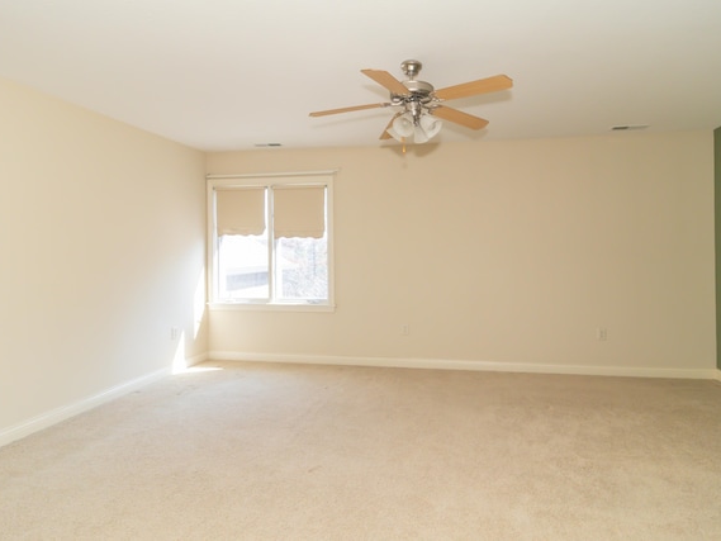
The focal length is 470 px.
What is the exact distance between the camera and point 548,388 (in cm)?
447

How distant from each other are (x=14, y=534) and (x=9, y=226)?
1988 millimetres

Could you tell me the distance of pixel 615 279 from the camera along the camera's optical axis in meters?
4.94

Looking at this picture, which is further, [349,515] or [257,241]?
[257,241]

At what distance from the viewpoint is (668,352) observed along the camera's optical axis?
488 cm

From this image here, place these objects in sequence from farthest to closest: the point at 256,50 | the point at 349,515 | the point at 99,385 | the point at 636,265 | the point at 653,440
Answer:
the point at 636,265 > the point at 99,385 > the point at 653,440 > the point at 256,50 > the point at 349,515

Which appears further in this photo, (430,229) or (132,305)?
(430,229)

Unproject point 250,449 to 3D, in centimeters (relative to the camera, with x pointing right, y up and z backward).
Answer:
(-72, -116, -307)

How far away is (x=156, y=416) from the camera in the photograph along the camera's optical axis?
3678mm

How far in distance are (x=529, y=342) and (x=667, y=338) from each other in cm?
132

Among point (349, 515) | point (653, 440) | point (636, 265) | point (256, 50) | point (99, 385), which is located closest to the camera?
point (349, 515)

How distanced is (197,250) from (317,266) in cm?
140

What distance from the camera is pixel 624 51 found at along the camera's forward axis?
2.84 metres

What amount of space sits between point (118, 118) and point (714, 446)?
16.9 feet

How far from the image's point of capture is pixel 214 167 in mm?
5605

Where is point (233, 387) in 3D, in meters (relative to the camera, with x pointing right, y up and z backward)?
(-1.20, -1.11, -4.47)

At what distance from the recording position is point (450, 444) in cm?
317

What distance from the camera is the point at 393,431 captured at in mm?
3387

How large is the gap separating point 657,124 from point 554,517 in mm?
3811

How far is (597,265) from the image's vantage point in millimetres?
4967

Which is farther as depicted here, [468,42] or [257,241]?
[257,241]

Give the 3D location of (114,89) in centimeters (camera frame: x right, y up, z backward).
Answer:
(-176, 130, -335)

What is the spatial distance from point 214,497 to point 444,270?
11.3 ft
